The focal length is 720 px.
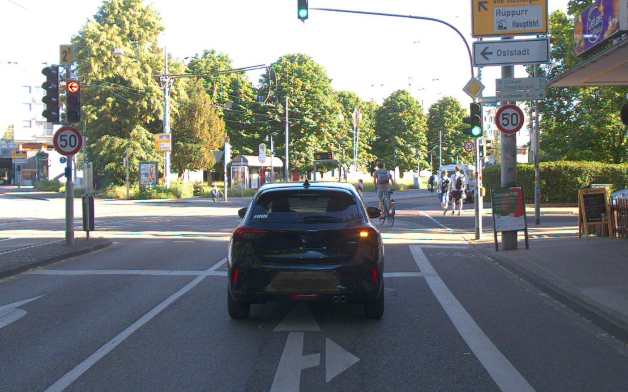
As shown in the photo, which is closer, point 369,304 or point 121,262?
point 369,304

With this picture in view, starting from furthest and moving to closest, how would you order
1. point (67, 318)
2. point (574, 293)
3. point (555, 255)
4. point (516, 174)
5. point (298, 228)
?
point (516, 174) → point (555, 255) → point (574, 293) → point (67, 318) → point (298, 228)

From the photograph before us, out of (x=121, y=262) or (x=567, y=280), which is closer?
(x=567, y=280)

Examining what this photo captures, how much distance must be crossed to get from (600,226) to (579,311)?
955cm

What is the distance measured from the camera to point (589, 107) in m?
35.0

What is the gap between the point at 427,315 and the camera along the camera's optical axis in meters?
8.02

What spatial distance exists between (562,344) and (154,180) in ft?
161

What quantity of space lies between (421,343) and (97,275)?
6.26 metres

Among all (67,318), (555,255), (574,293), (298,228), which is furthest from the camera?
(555,255)

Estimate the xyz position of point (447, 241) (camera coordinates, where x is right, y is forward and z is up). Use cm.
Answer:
(323, 1740, -105)

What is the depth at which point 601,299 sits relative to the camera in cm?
818

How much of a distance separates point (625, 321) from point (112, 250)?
10776mm

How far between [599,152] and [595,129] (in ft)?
8.74

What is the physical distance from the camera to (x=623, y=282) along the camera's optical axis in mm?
9256

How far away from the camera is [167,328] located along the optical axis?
23.9 feet

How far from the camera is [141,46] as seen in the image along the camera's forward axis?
182ft

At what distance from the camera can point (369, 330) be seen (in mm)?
7202

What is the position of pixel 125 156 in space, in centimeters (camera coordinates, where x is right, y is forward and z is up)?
(-1481, 5720, 300)

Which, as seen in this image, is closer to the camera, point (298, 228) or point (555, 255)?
point (298, 228)

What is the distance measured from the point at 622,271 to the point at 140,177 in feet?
169

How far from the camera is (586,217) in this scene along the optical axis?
16298mm

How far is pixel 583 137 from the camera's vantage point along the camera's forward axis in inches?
1405

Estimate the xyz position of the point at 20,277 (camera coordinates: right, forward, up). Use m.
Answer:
(-4.42, 11.08, -1.17)
